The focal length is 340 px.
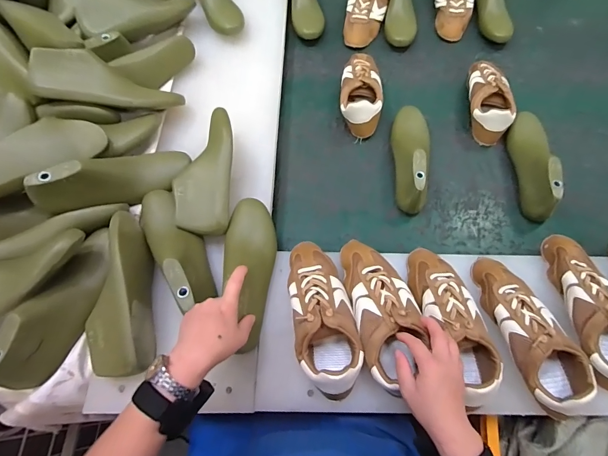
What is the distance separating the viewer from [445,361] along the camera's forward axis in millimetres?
411

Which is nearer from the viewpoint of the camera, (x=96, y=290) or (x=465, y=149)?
(x=96, y=290)

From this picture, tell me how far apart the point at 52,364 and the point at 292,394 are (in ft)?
1.128

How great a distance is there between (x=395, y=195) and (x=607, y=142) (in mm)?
474

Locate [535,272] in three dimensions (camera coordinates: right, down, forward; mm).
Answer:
(395, 76, 563)

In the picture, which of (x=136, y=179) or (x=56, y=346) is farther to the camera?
(x=136, y=179)

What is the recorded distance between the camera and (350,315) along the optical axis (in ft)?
1.644

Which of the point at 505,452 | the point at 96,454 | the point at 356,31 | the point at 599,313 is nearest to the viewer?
the point at 96,454

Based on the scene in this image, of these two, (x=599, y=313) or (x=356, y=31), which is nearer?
(x=599, y=313)

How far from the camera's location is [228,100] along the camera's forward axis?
74.3 centimetres

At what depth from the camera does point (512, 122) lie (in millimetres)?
699

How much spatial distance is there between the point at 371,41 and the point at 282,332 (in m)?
0.746

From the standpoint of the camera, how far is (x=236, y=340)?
1.420 ft

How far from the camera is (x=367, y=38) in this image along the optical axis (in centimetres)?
85.3

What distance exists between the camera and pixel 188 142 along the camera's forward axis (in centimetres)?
70.4

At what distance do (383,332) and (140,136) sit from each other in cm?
56.9

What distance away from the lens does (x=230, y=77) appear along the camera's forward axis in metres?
0.776

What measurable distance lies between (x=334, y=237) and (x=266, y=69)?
430 mm

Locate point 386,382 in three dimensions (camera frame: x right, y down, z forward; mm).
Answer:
(110, 203, 446)

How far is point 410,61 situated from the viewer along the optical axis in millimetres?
843

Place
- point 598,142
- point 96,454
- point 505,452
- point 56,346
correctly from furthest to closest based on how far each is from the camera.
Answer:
point 598,142, point 505,452, point 56,346, point 96,454

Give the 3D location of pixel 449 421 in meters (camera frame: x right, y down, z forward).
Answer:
(0.164, 0.217, 0.378)

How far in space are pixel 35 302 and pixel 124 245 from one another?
0.423 feet
